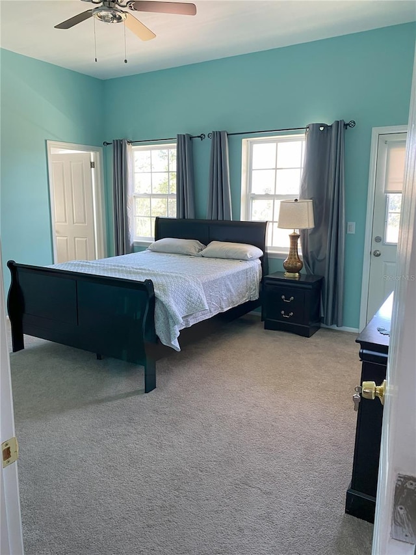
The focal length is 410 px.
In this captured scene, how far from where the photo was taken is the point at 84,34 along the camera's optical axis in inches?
159

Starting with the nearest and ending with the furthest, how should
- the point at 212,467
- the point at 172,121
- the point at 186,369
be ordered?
the point at 212,467
the point at 186,369
the point at 172,121

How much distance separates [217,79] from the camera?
4.85 m

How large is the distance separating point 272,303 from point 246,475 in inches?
96.7

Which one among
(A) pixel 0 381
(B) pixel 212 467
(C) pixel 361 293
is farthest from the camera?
(C) pixel 361 293

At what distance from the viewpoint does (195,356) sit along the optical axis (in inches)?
146

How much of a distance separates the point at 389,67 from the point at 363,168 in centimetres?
93

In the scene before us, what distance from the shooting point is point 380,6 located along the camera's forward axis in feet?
11.2

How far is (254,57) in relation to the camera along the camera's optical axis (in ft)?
15.0

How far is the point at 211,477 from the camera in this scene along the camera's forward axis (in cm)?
209

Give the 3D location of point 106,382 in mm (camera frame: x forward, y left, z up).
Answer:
(3184, 794, -822)

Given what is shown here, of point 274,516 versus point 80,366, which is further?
point 80,366

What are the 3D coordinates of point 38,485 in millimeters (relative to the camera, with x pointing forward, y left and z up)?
(2031, 847, -1033)

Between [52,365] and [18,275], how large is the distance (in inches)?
35.1

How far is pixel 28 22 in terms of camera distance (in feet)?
12.4

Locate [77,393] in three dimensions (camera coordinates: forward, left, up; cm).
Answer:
(300, 96, -86)

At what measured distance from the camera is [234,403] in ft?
9.37

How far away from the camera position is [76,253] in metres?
6.03

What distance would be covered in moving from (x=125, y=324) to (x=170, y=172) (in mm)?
3067

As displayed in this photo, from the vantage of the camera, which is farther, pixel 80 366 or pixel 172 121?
pixel 172 121

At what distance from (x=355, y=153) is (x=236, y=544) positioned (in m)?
3.70

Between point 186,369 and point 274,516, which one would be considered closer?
point 274,516

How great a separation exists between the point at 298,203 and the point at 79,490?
3194mm
